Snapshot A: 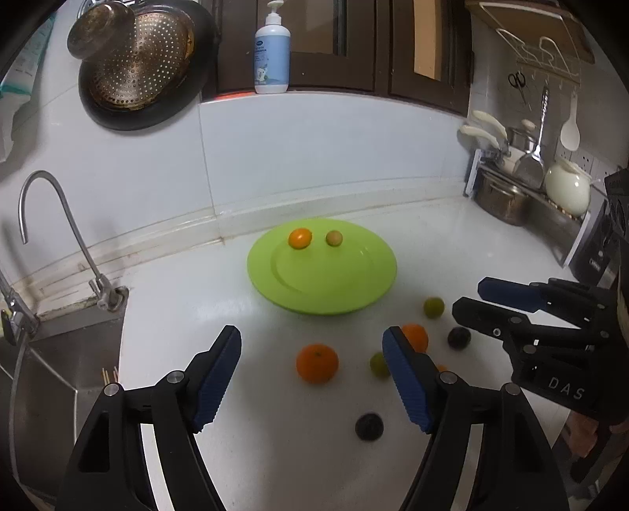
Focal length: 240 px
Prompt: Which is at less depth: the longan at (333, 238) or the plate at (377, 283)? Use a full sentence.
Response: Weighing the longan at (333, 238) against the plate at (377, 283) for camera distance, the nearer is the plate.

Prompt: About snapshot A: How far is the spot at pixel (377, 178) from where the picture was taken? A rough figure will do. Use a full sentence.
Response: Along the camera's viewing axis, the spot at pixel (377, 178) is 503 millimetres out.

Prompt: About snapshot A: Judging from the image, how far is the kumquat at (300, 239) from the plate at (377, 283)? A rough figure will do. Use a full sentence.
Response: The straight-line distance between the kumquat at (300, 239) and the plate at (377, 283) is 141 millimetres.

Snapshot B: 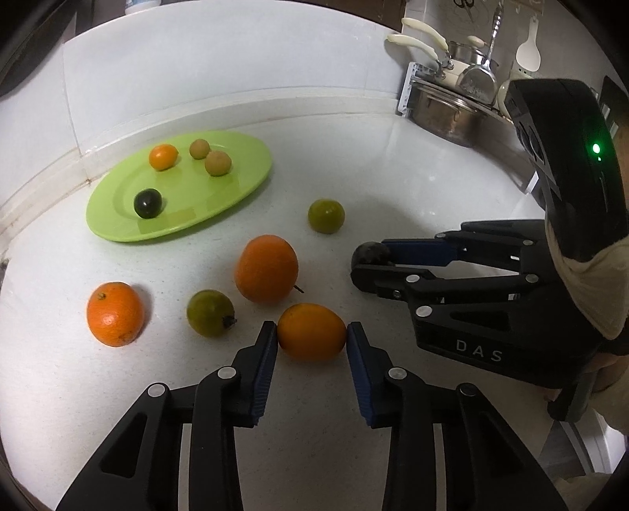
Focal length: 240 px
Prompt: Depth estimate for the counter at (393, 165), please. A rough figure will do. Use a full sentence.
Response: The counter at (393, 165) appears at a camera distance of 303 millimetres.

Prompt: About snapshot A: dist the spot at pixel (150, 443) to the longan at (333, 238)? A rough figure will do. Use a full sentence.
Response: The actual distance between the spot at pixel (150, 443) and the longan at (333, 238) is close to 384 millimetres.

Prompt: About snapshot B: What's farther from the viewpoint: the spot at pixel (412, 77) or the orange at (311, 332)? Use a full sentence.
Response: Comparing the spot at pixel (412, 77) with the orange at (311, 332), the object at greater depth is the spot at pixel (412, 77).

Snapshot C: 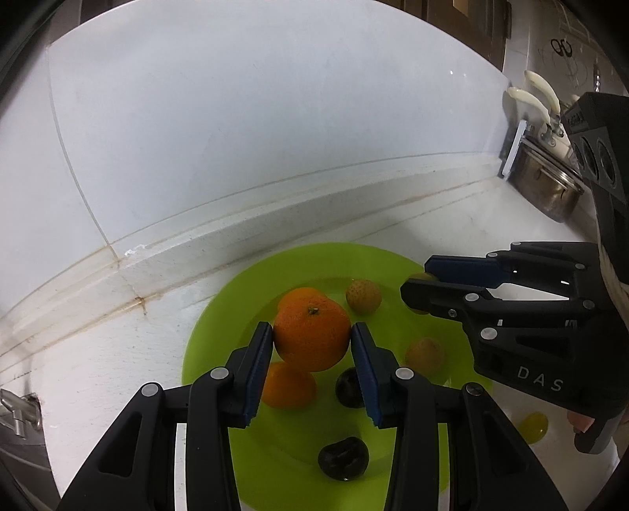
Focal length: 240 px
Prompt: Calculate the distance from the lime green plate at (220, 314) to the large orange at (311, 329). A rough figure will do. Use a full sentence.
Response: From the lime green plate at (220, 314) to the large orange at (311, 329) it is 88 millimetres.

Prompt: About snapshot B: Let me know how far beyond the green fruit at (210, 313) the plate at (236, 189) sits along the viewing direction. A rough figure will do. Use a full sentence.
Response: Subtracting the depth of the green fruit at (210, 313) from that of the plate at (236, 189) gives 83 millimetres.

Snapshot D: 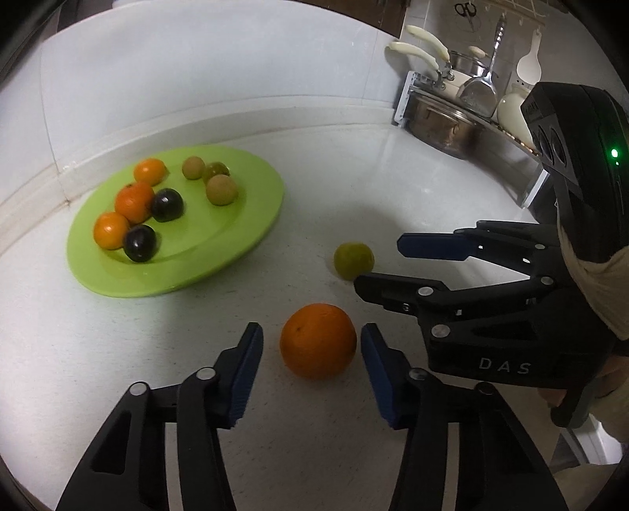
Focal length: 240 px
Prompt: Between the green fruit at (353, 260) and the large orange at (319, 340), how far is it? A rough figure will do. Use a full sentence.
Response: The real-world distance between the large orange at (319, 340) and the green fruit at (353, 260) is approximately 76 millimetres.

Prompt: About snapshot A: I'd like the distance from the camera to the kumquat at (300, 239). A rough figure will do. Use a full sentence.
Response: The depth of the kumquat at (300, 239) is 380 millimetres.

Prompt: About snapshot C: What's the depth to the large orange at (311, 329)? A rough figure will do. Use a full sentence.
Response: Along the camera's viewing axis, the large orange at (311, 329) is 108 millimetres out.

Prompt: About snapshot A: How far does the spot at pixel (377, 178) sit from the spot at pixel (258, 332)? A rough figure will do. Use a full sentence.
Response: A straight line from the spot at pixel (258, 332) to the spot at pixel (377, 178) would be 414 millimetres long.

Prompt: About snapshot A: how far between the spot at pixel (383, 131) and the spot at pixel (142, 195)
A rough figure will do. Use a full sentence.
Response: The straight-line distance between the spot at pixel (383, 131) and the spot at pixel (142, 195) is 477 millimetres.

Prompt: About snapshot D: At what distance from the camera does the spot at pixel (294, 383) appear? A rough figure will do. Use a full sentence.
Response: The estimated depth of the spot at pixel (294, 383) from the camera is 124 millimetres.

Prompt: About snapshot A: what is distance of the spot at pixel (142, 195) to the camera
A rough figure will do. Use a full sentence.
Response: From the lens, the spot at pixel (142, 195) is about 321 millimetres away.

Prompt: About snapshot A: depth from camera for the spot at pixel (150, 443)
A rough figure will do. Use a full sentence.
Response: The camera is separated from the spot at pixel (150, 443) by 153 millimetres.

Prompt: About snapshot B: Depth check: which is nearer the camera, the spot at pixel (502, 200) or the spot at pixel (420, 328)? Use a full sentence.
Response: Of the spot at pixel (502, 200) and the spot at pixel (420, 328), the camera is closer to the spot at pixel (420, 328).

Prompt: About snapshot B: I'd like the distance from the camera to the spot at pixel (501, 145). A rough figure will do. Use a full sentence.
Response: Along the camera's viewing axis, the spot at pixel (501, 145) is 484 millimetres out.

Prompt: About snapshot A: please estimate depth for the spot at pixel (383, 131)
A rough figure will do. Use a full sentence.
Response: Seen from the camera, the spot at pixel (383, 131) lies at a depth of 432 millimetres.

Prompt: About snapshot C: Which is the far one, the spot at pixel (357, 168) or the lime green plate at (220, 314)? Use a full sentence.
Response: Given the spot at pixel (357, 168) and the lime green plate at (220, 314), the farther one from the lens is the spot at pixel (357, 168).

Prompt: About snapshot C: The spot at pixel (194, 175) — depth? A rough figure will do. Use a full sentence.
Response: The camera sees the spot at pixel (194, 175) at a depth of 163 millimetres.

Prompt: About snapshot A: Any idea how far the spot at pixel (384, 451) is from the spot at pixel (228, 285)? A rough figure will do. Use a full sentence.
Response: The real-world distance between the spot at pixel (384, 451) and the spot at pixel (228, 285) is approximately 289 millimetres.

